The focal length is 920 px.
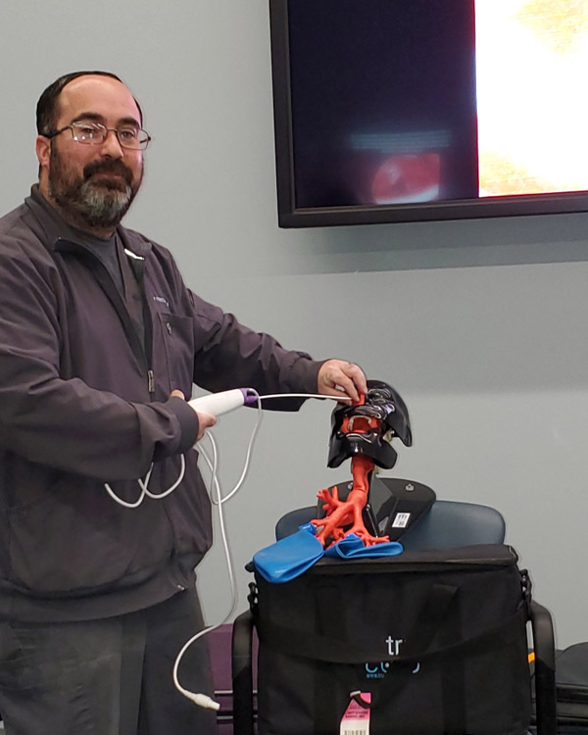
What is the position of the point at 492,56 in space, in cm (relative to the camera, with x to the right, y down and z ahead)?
(48, -76, 226)

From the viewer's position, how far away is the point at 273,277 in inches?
98.2

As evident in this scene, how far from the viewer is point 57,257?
5.06 feet

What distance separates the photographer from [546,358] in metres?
2.42

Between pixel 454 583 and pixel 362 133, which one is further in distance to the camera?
pixel 362 133

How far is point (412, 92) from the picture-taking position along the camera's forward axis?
2.28 meters

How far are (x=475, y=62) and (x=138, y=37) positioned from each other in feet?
2.92

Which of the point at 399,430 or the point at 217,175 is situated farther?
the point at 217,175

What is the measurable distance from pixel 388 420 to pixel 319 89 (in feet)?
3.31

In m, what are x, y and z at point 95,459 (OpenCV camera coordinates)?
(-0.30, 0.14, 1.39)

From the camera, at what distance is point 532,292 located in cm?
241

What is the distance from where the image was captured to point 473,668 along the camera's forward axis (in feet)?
4.27

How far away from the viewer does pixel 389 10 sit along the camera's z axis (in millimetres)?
2242

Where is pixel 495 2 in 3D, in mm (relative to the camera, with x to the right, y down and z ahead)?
(487, -883, 2234)

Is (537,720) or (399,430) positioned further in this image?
(399,430)

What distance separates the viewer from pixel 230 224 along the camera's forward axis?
2498 millimetres

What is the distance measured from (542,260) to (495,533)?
0.87m

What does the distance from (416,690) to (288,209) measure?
4.40 ft

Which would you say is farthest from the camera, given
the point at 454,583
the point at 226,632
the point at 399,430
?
the point at 226,632

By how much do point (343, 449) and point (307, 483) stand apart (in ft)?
3.02

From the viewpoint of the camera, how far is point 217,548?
2.57 m

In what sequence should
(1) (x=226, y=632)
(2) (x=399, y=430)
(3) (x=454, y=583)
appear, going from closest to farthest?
(3) (x=454, y=583) → (2) (x=399, y=430) → (1) (x=226, y=632)

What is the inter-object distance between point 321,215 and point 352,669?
129cm
